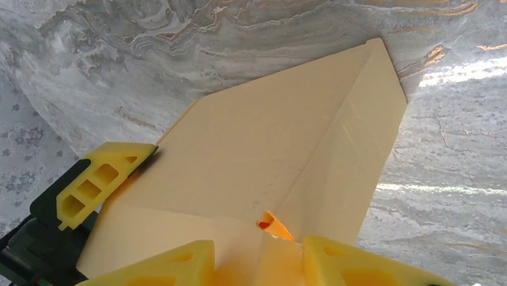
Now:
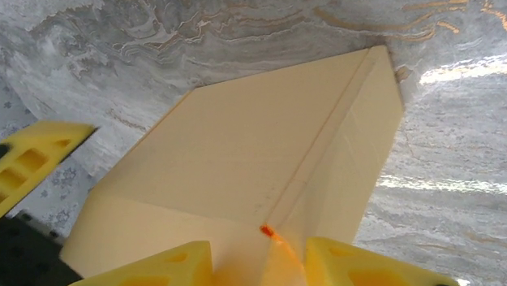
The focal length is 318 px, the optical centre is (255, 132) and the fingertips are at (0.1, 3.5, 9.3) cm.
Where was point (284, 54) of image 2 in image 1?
[306, 39]
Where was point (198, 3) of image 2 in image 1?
out of view
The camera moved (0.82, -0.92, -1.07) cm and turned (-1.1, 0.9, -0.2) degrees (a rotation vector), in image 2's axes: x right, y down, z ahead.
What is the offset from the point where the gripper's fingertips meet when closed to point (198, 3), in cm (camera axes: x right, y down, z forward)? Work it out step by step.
Same point in image 1: out of view, so can't triangulate
Depth by eye ~ 18.9 cm
Right of the camera = (x - centre x) * depth / focal length = (198 - 255) * 18.9 / 318 = -3.4 cm
Down from the camera = (y - centre y) * depth / focal length = (3 - 132) * 18.9 / 318 = -7.7 cm
Offset = (right, down, depth) - fingertips = (-3.4, -7.7, 18.9) - (0.1, 3.5, 9.3) = (-3.5, -11.2, 9.6) cm
Is that point where the fingertips would close? no
